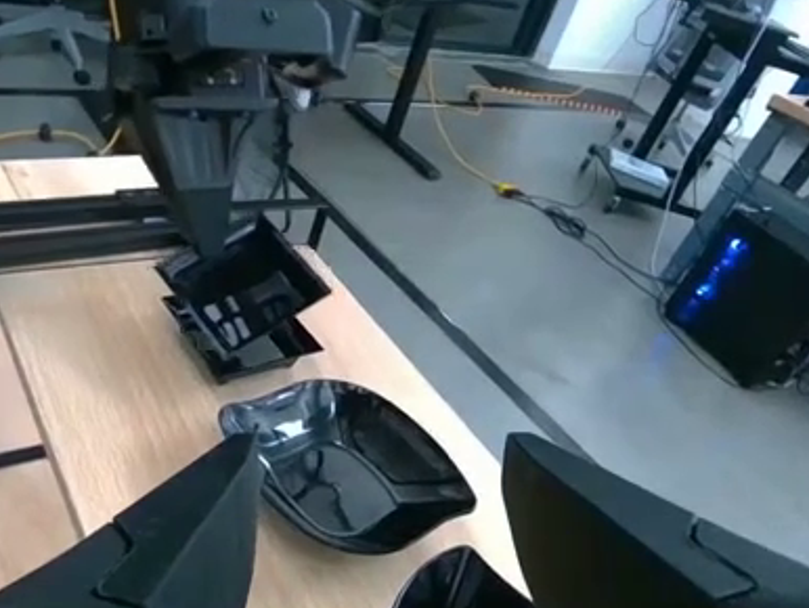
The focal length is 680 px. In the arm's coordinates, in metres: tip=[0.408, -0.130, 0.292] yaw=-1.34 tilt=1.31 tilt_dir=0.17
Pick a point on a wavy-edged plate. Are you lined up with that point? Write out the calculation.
Wavy-edged plate: pixel (346, 464)
Where the gripper would land, going straight down: below the picture
Error right in the picture ≈ 0.026 m
Error up in the picture ≈ 0.127 m
Picture right, in the arm's axes = (cos(yaw), sin(yaw)) = (cos(-1.34), sin(-1.34)) = (0.229, -0.973)
Picture up, in the arm's axes = (-sin(yaw), cos(yaw)) = (0.973, 0.229)
Move = error right · picture right + error up · picture up = 0.026 · (0.229, -0.973) + 0.127 · (0.973, 0.229) = (0.130, 0.004) m
New position = tip + move = (0.408, -0.130) + (0.130, 0.004) = (0.538, -0.126) m
Length of the move = √(0.130² + 0.004²) = 0.130 m
Lined up (within 0.02 m)? 0.130 ≥ 0.02, so no
